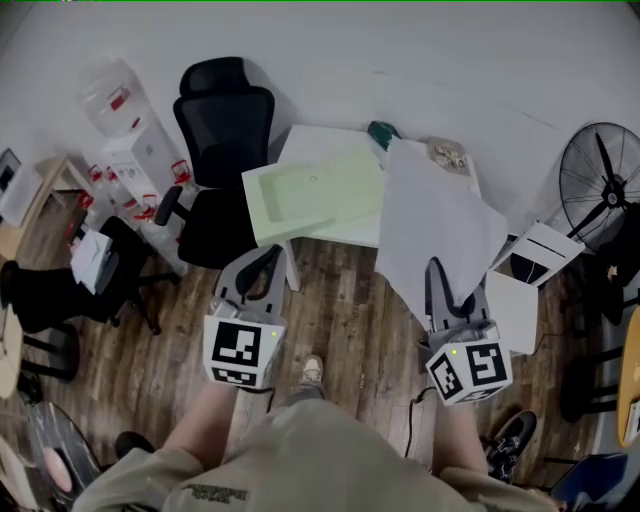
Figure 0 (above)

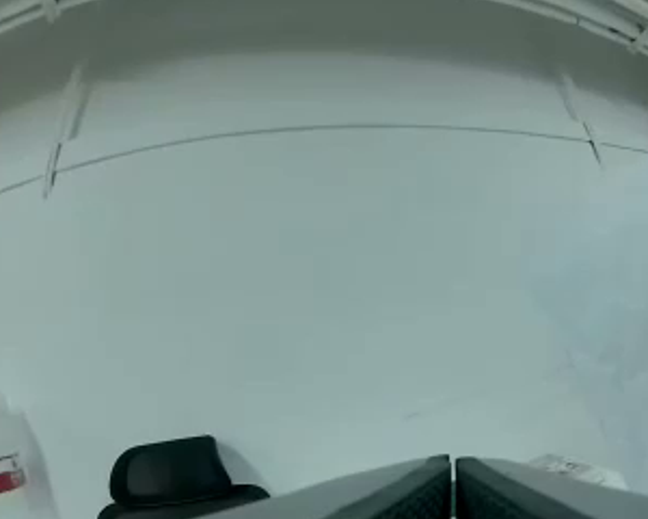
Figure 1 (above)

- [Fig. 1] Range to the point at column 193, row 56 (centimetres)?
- about 151cm
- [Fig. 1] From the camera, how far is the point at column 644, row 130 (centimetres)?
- about 145cm
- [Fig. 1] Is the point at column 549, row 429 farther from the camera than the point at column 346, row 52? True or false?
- false
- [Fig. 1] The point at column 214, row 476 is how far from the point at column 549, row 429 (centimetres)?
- about 111cm
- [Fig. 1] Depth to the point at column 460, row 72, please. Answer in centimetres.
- about 150cm
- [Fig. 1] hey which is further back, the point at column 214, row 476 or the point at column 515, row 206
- the point at column 515, row 206
